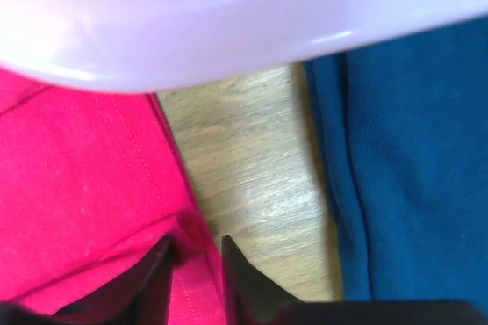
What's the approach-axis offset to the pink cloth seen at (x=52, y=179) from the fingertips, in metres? 0.023
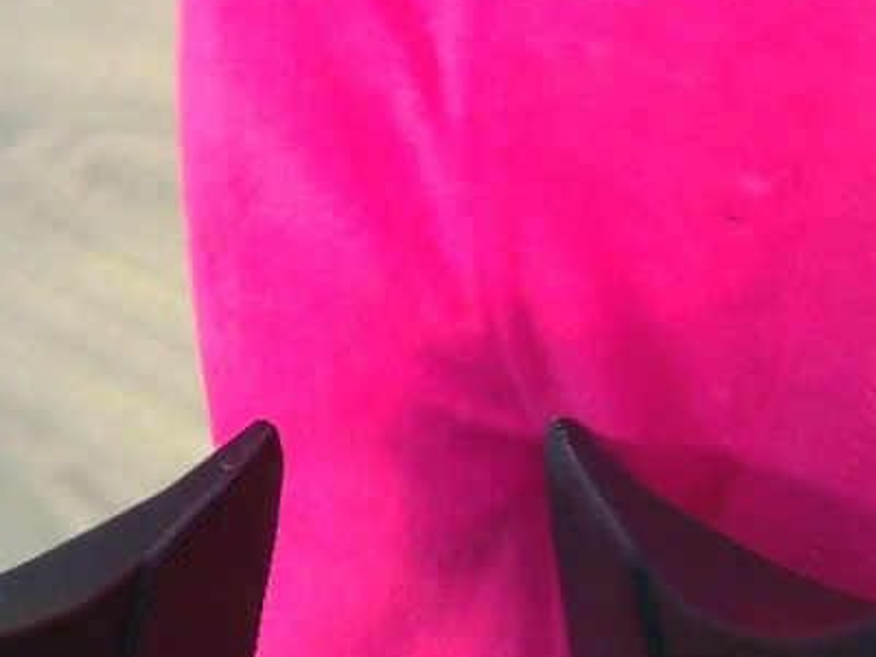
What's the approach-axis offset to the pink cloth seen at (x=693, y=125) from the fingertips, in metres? 0.026
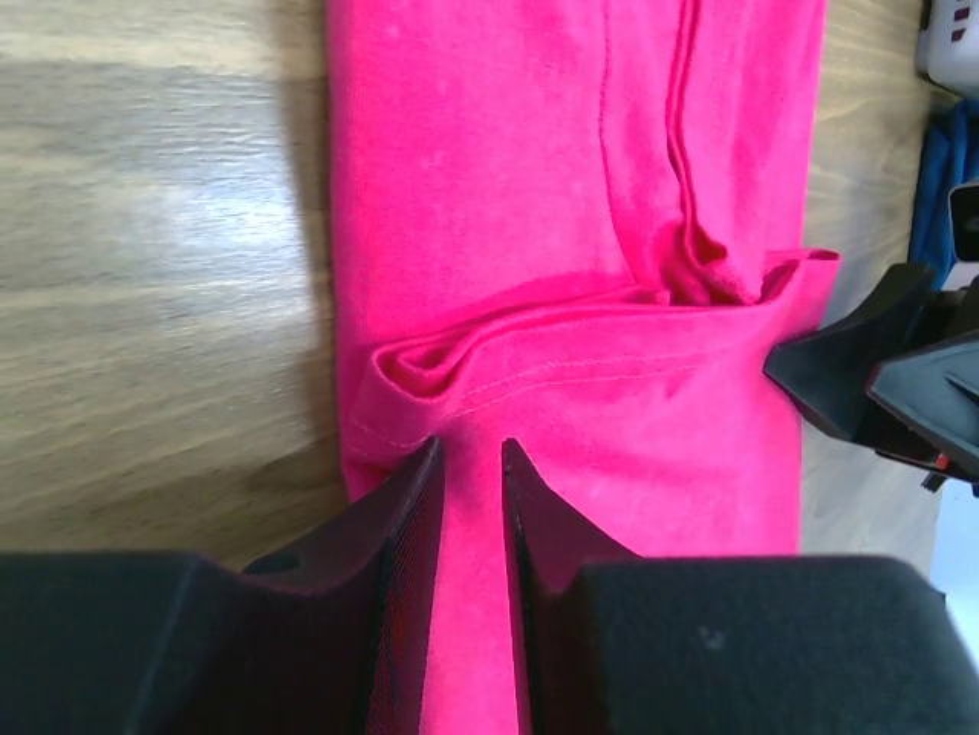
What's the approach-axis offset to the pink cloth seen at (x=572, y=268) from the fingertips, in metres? 0.051
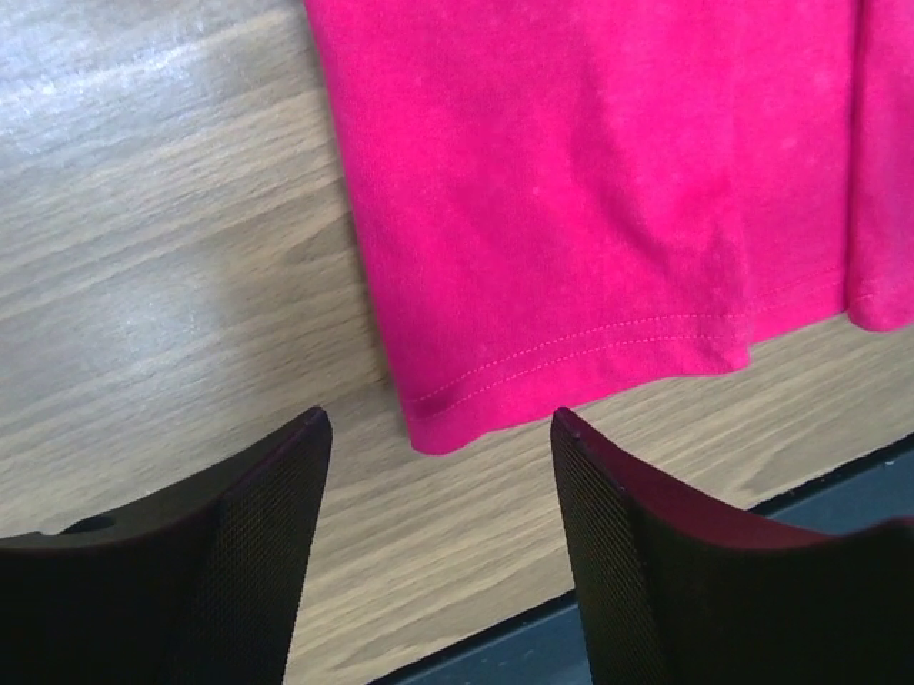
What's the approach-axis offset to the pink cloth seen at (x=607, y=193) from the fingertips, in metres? 0.058
